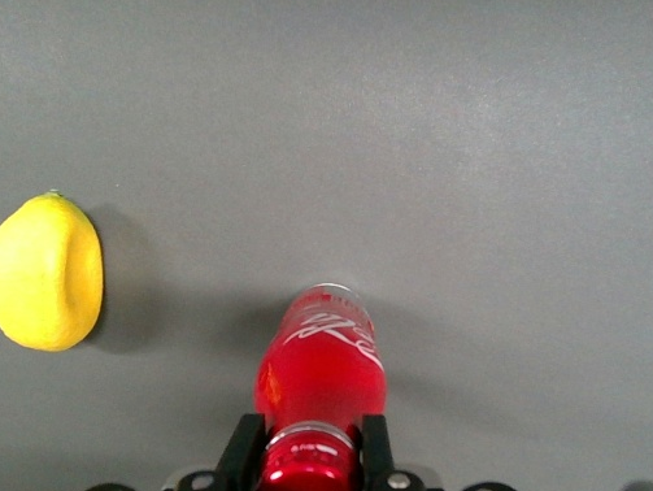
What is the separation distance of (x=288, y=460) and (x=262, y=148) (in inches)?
7.92

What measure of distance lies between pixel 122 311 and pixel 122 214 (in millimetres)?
57

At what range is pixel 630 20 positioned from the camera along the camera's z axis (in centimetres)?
27.1

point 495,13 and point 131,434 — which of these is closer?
point 495,13

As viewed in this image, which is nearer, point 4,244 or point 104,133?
point 4,244

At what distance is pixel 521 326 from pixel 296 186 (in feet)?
0.504

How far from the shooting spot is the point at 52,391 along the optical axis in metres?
0.306

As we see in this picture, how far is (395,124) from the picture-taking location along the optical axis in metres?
0.282

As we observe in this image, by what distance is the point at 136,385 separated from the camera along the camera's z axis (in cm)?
30.2

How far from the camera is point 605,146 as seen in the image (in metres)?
0.277

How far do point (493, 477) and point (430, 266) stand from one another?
13.7 cm

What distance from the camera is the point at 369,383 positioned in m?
0.170

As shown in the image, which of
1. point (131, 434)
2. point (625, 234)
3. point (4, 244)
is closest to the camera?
point (4, 244)

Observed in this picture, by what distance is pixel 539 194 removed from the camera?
0.921 feet

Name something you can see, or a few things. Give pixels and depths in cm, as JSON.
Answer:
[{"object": "small shiny red coke bottle", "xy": [317, 374], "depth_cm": 16.1}]

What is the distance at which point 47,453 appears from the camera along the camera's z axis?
1.015 ft

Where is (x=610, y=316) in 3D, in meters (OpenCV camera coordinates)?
(0.166, 0.041, 0.284)

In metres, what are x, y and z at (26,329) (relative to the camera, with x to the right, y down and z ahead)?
(-0.155, 0.043, 0.258)
